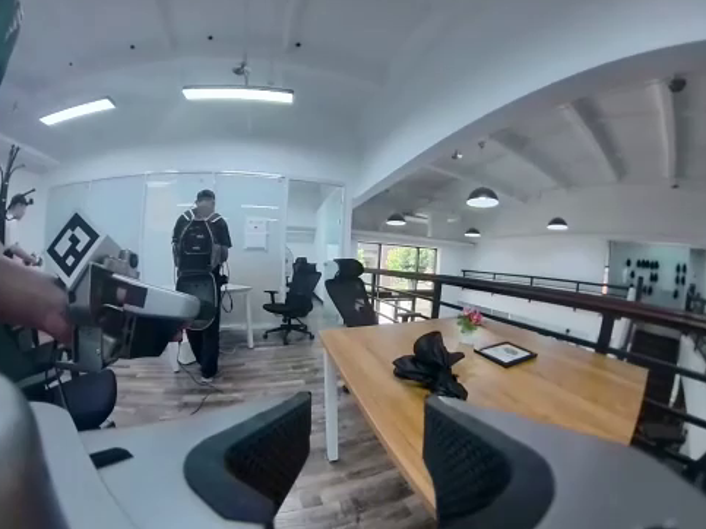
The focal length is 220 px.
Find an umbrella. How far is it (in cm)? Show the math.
Position in the image: (430, 366)
Endpoints: (425, 388), (444, 345)
Size in the image = √((444 - 425)² + (388 - 345)²) = 47 px
Physical size ≈ 11.8 cm
Distance from the camera = focal length · physical size / size in the image = 220 · 11.8 / 47 = 55.2 cm
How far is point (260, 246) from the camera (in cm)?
309.8
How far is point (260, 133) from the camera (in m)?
2.766
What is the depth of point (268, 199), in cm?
304.6
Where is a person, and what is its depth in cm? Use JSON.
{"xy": [205, 348], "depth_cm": 162.3}
